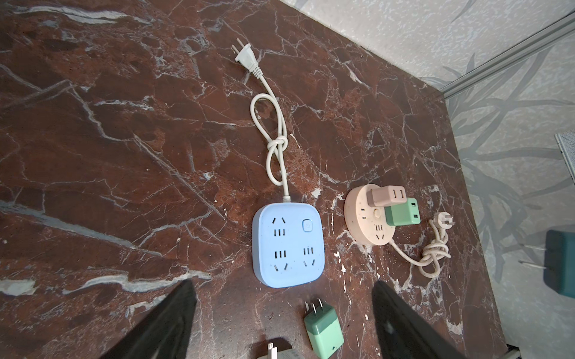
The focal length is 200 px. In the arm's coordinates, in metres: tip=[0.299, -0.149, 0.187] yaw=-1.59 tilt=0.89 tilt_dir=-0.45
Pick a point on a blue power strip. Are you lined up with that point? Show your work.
Blue power strip: at (288, 253)
Spot straight below the gripper: (215, 268)
Error right in the picture ~ 0.084 m
Error up in the picture ~ 0.016 m
Picture right, in the arm's axes = (cos(yaw), sin(yaw)) = (cos(-1.59), sin(-1.59)) = (-0.019, -1.000)
Picture up, in the arm's axes = (-sin(yaw), cos(yaw)) = (1.000, -0.019)
Move = error right * picture right + error up * picture up = 0.084 * (-0.019, -1.000) + 0.016 * (1.000, -0.019) = (0.014, -0.084) m
New position = tip + move = (0.299, -0.149) + (0.014, -0.084) = (0.313, -0.233) m
Distance to move = sqrt(0.014**2 + (-0.084)**2) = 0.085 m
Lined up (within 0.02 m)? 0.085 >= 0.02, so no
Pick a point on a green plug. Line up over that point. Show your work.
Green plug: at (322, 322)
Spot straight below the gripper: (215, 268)
Error right in the picture ~ 0.136 m
Error up in the picture ~ -0.064 m
Picture right, in the arm's axes = (cos(yaw), sin(yaw)) = (cos(-1.59), sin(-1.59)) = (-0.019, -1.000)
Picture up, in the arm's axes = (-sin(yaw), cos(yaw)) = (1.000, -0.019)
Move = error right * picture right + error up * picture up = 0.136 * (-0.019, -1.000) + (-0.064) * (1.000, -0.019) = (-0.067, -0.135) m
New position = tip + move = (0.299, -0.149) + (-0.067, -0.135) = (0.232, -0.284) m
Distance to move = sqrt((-0.067)**2 + (-0.135)**2) = 0.151 m
Lined up already (within 0.02 m)? 0.151 >= 0.02, so no
